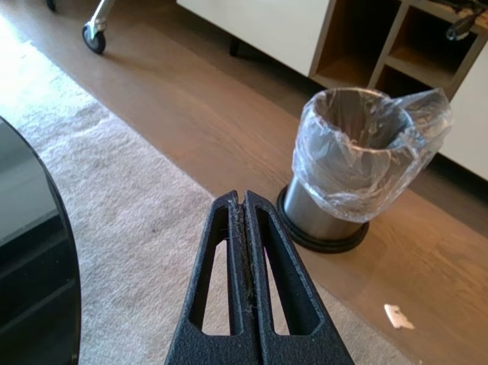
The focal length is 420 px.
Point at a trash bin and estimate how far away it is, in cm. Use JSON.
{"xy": [360, 157], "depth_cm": 75.1}
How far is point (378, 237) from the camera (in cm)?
101.3
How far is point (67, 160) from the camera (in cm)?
111.0
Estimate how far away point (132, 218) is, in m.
1.00
